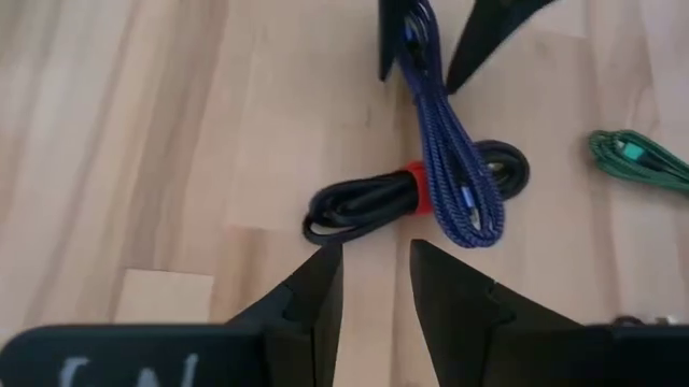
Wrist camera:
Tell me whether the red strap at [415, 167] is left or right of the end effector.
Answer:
Right!
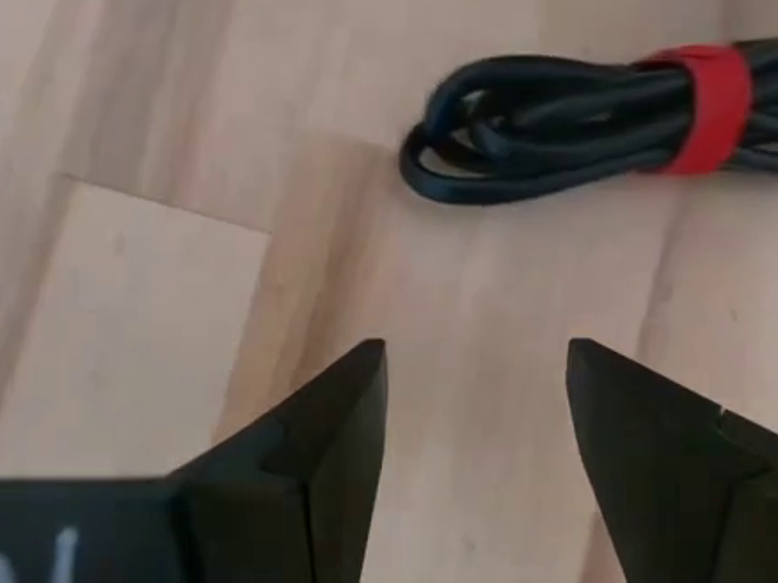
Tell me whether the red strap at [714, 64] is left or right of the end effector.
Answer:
Right!
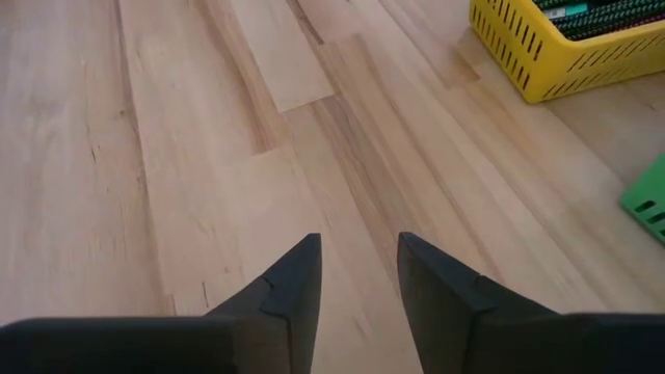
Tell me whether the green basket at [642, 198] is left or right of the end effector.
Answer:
Right!
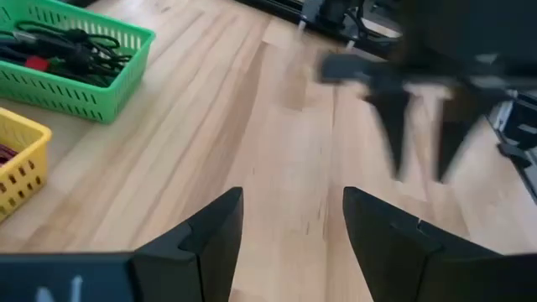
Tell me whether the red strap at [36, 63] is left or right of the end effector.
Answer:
Left!
